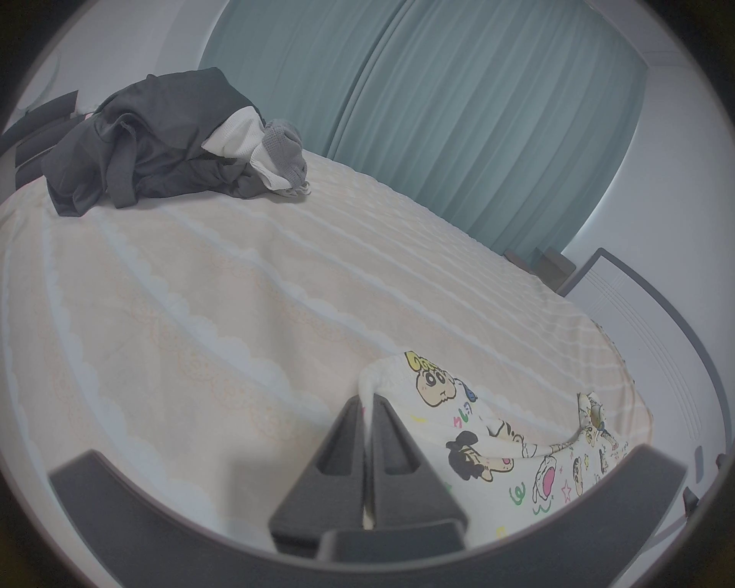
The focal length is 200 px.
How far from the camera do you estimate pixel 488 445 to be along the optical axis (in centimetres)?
9.8

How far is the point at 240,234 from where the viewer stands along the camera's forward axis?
0.615ft

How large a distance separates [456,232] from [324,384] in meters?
0.816

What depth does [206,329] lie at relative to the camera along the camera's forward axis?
0.105 meters

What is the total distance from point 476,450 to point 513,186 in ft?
4.715

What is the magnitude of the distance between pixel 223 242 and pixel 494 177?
1386mm

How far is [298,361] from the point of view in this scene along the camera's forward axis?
0.396ft

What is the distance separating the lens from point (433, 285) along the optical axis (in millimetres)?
290

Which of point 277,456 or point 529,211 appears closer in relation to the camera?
point 277,456

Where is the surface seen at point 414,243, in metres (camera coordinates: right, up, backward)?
(0.098, 0.105, -0.399)

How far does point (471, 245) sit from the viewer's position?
0.707 metres

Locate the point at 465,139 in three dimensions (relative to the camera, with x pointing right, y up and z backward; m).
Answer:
(0.570, 0.903, -0.895)

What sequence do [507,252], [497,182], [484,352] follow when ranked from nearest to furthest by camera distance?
[484,352]
[497,182]
[507,252]

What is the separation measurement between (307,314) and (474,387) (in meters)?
0.170

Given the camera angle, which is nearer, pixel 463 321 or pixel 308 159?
pixel 463 321

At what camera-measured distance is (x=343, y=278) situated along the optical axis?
0.210 meters

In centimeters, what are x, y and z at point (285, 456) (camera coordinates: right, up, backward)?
(-4.0, -8.0, -7.6)

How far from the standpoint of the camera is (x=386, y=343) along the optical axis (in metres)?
0.166

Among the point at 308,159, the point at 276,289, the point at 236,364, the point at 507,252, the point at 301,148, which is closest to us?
the point at 236,364

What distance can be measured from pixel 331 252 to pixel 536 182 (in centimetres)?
145.1

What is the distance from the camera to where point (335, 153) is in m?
1.097

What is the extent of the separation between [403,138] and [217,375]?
134.8cm

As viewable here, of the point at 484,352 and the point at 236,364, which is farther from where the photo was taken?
the point at 484,352
